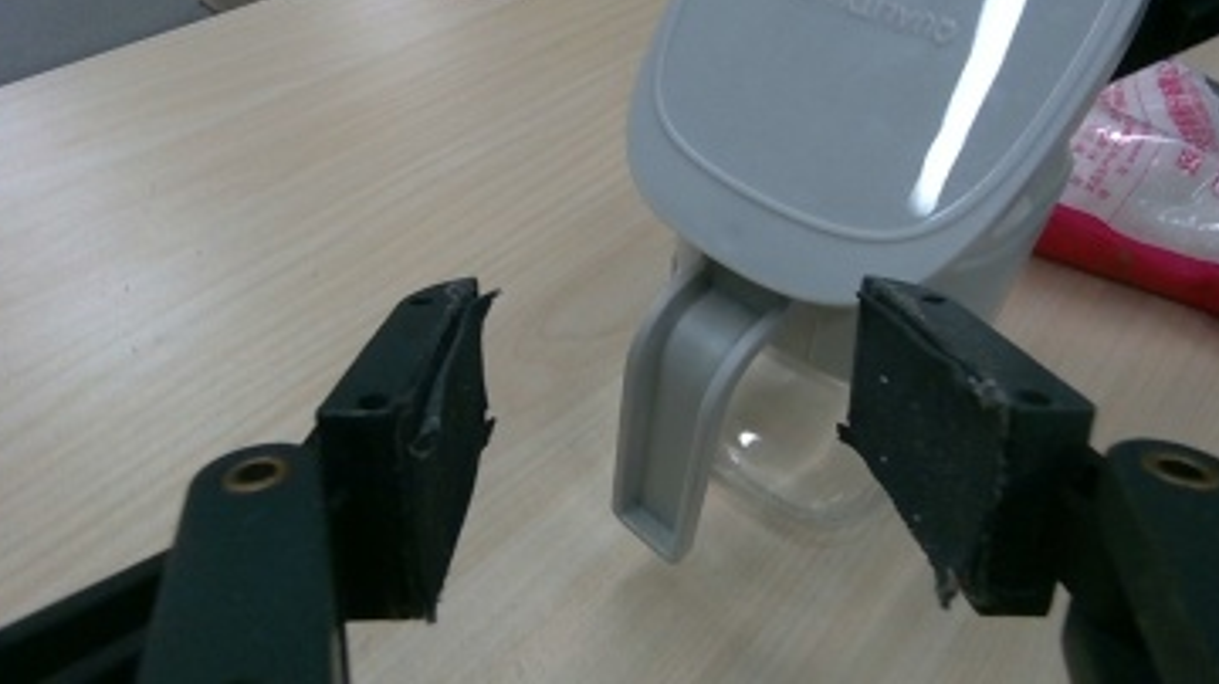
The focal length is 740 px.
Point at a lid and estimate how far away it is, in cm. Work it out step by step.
Location: (892, 59)
Edges: (638, 88), (1095, 88)
Size in pixels = 1095 - 638 = 457 px
Real size ≈ 8.0 cm
Distance from the camera = focal length · real size / size in pixels = 740 · 8.0 / 457 = 13.0 cm
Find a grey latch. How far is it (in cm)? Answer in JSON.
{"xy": [682, 414], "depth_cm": 14.6}
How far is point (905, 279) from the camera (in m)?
0.11
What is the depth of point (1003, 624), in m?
0.19
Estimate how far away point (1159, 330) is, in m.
0.26
